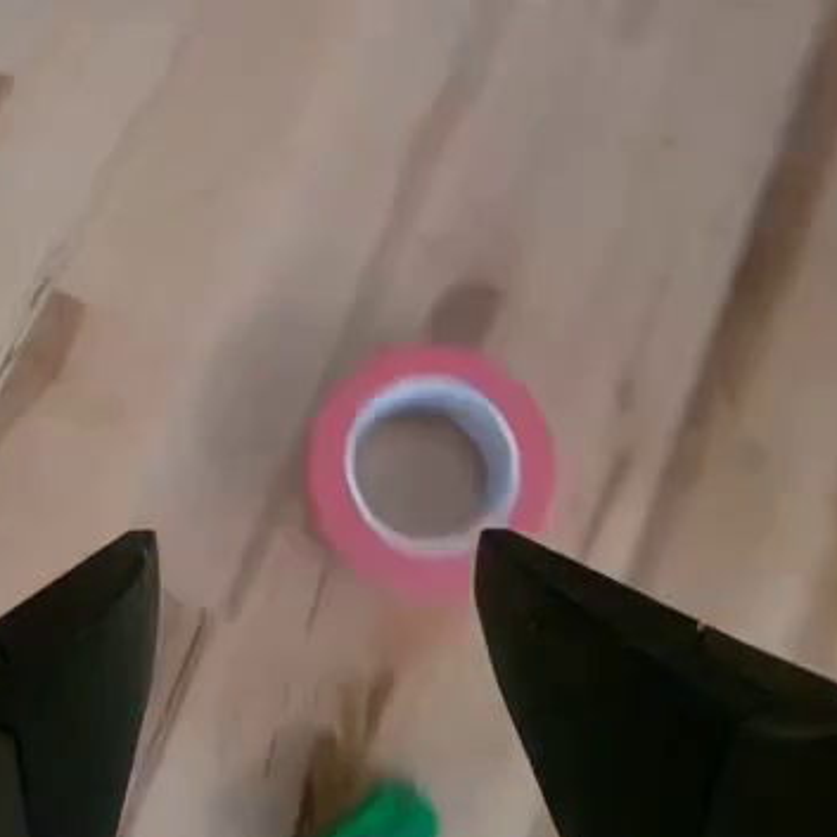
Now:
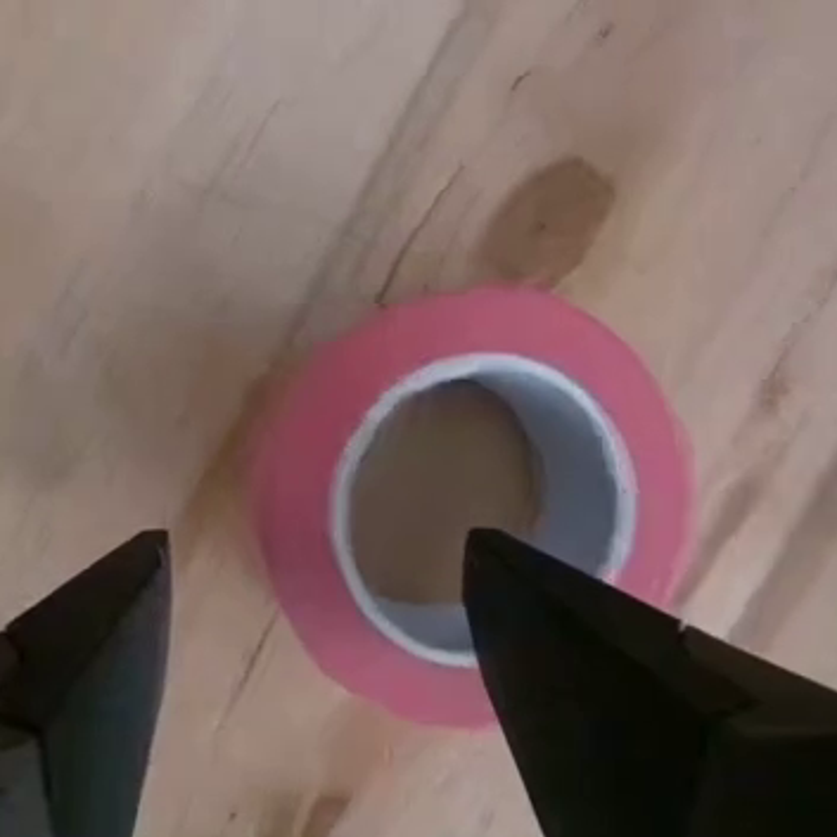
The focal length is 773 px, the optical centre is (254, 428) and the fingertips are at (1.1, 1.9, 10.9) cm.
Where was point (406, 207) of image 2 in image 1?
[378, 313]
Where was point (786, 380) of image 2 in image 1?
[633, 390]
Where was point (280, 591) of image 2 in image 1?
[327, 534]
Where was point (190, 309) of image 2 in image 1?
[261, 384]
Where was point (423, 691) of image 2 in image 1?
[432, 582]
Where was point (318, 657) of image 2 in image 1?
[360, 581]
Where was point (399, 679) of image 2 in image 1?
[415, 580]
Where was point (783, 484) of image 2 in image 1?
[647, 455]
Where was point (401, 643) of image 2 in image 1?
[412, 553]
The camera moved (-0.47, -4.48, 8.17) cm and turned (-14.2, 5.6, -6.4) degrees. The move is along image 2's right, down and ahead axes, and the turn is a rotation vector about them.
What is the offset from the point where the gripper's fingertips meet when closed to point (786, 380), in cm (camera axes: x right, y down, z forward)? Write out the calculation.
Match in image 1: (633, 390)
Lens distortion: small
Without the rotation = (633, 390) rotated by (14.2, -5.6, 6.4) degrees = (567, 237)
Shift in x = 567 - 786 = -219 px
Pixels from centre = 567 - 254 = 313 px
Depth = (focal length · move right - pixels from centre · move ahead) / shift = (773 · (-0.47) - 313 · 8.17) / (-219) = (-363.31 - 2557.21) / (-219) = -2920.52 / (-219) = 13.3 cm
Right of the camera = (x - centre x) · depth / focal length = (786 - 254) · 13.3 / 773 = 9.2 cm
Down from the camera = (y - centre y) · depth / focal length = (380 - 428) · 13.3 / 773 = -0.8 cm
Offset = (right, down, depth) - fingertips = (9.2, -0.8, 13.3) - (1.1, 1.9, 10.9) = (8.1, -2.7, 2.4) cm
Between the fingers? no
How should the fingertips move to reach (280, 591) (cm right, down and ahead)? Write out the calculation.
Match in image 1: (327, 534)
Lens distortion: small
Without the rotation = (327, 534) rotated by (14.2, -5.6, 6.4) degrees = (249, 345)
Shift in y = 345 - 591 = -246 px
Pixels from centre = 345 - 428 = -83 px
Depth = (focal length · move down - pixels from centre · move ahead) / shift = (773 · (-4.48) - (-83) · 8.17) / (-246) = (-3463.04 - (-678.11)) / (-246) = -2784.93 / (-246) = 11.3 cm
Right of the camera = (x - centre x) · depth / focal length = (280 - 254) · 11.3 / 773 = 0.4 cm
Down from the camera = (y - centre y) · depth / focal length = (591 - 428) · 11.3 / 773 = 2.4 cm
Offset = (right, down, depth) - fingertips = (0.4, 2.4, 11.3) - (1.1, 1.9, 10.9) = (-0.7, 0.5, 0.4) cm
Between the fingers? yes
